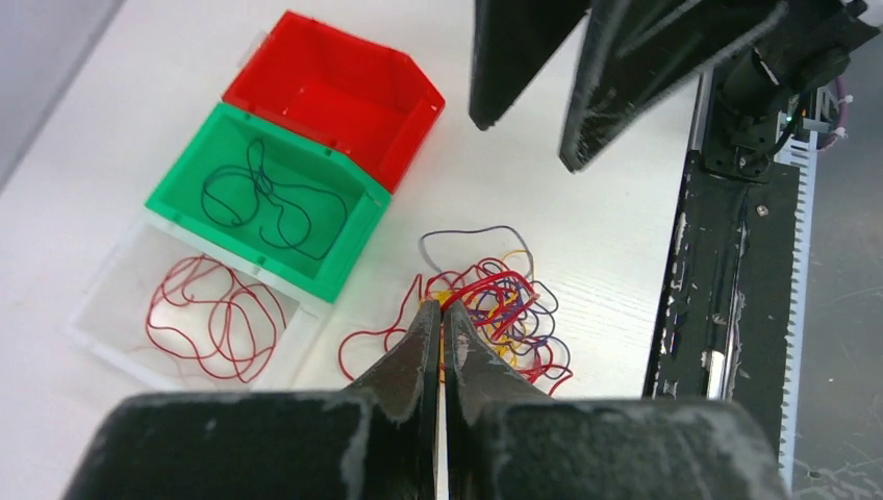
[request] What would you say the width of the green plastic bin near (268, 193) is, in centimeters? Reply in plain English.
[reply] For the green plastic bin near (268, 193), the width is 11.9 cm.
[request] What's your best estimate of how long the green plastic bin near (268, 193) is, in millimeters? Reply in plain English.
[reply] The span of the green plastic bin near (268, 193) along its longest direction is 185 mm.
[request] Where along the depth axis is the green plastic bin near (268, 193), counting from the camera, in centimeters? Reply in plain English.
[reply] Measured from the camera, the green plastic bin near (268, 193) is 47.7 cm away.
